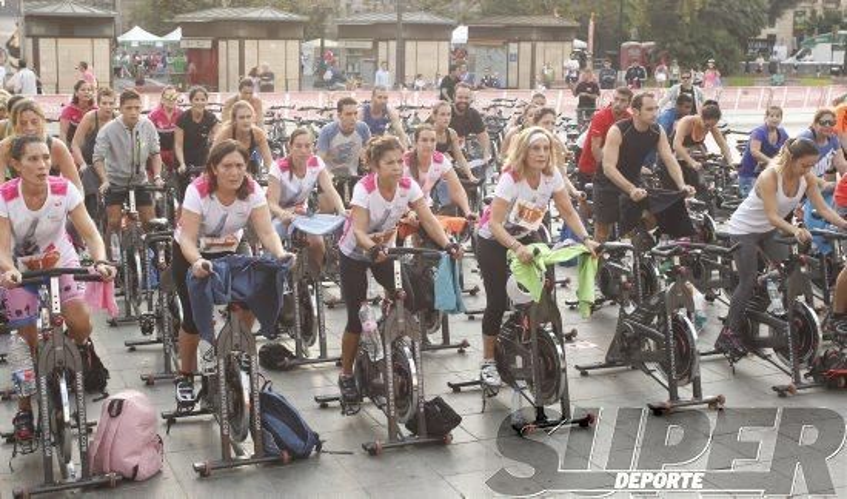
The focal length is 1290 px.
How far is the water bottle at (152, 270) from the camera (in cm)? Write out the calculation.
Edge pixels: (151, 248), (153, 288)
True span ≈ 32.3 cm
Span in the image = √((153 - 151)² + (288 - 248)²) = 40 px
Distance from the camera = focal length · true span / span in the image = 1290 · 32.3 / 40 = 1041.7 cm
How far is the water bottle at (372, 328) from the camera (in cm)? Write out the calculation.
Edge pixels: (366, 302), (373, 362)
True span ≈ 36.7 cm
Span in the image = √((373 - 366)² + (362 - 302)²) = 60 px
Distance from the camera = focal length · true span / span in the image = 1290 · 36.7 / 60 = 789.1 cm
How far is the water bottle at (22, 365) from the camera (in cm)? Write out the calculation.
Edge pixels: (14, 333), (28, 398)
True span ≈ 35.8 cm
Span in the image = √((28 - 14)² + (398 - 333)²) = 66 px
Distance from the camera = focal length · true span / span in the image = 1290 · 35.8 / 66 = 699.7 cm
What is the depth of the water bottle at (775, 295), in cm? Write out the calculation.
Edge pixels: (775, 280), (777, 316)
True span ≈ 24.9 cm
Span in the image = √((777 - 775)² + (316 - 280)²) = 36 px
Distance from the camera = focal length · true span / span in the image = 1290 · 24.9 / 36 = 892.2 cm
